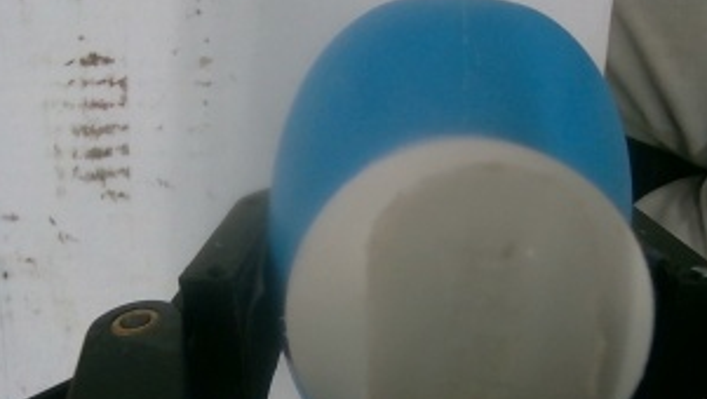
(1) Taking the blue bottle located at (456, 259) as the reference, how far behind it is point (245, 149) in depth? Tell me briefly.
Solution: That's about 18.8 centimetres.
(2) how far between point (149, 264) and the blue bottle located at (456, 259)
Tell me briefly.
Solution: I get 23.7 centimetres.
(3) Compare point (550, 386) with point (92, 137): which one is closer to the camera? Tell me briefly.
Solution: Point (550, 386) is nearer.
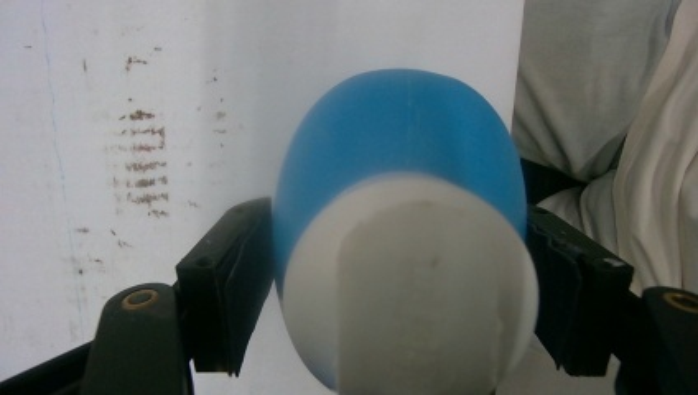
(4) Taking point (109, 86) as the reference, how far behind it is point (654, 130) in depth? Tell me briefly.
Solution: That's about 6.9 centimetres.
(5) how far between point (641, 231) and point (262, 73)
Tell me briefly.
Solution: I get 33.6 centimetres.
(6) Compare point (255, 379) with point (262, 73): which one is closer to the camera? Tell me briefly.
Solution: Point (262, 73) is nearer.
